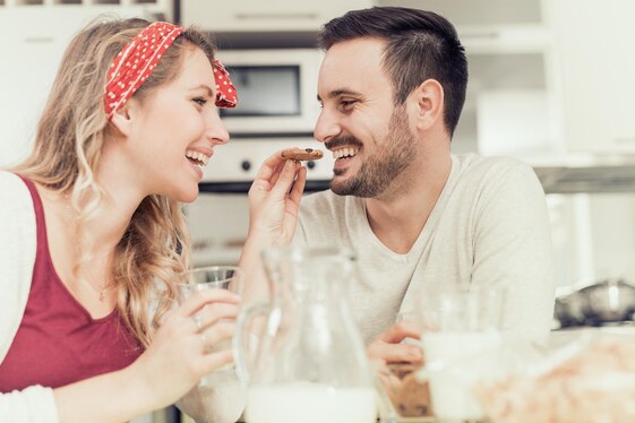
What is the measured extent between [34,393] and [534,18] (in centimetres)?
260

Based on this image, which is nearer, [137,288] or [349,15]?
[137,288]

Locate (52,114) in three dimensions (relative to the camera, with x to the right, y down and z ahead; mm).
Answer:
(-463, -169, 1443)

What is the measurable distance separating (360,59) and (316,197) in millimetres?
335

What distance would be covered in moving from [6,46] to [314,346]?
2.11 metres

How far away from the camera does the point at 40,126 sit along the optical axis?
1.45 m

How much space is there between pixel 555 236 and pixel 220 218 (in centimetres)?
138

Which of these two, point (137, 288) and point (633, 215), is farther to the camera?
point (633, 215)

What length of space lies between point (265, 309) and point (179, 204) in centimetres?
94

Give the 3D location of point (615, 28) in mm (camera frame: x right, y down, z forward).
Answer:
(1056, -649, 2951)

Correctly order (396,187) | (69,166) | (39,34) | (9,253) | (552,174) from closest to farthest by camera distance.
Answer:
(9,253) → (69,166) → (396,187) → (39,34) → (552,174)

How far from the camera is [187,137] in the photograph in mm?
1429

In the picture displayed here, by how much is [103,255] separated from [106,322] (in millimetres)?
149

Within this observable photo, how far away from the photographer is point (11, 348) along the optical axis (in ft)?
3.98

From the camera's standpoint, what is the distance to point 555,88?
2918 mm

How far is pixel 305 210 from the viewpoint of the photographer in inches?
74.6

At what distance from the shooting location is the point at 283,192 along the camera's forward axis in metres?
1.71

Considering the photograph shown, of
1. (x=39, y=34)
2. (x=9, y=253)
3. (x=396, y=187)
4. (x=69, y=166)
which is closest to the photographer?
(x=9, y=253)

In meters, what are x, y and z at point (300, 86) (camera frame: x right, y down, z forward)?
(-0.06, -0.42, 2.80)

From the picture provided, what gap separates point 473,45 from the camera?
9.64ft

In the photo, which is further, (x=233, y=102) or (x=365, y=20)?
(x=365, y=20)

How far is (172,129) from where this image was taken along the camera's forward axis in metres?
1.42

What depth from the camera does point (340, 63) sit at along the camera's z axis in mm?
1875
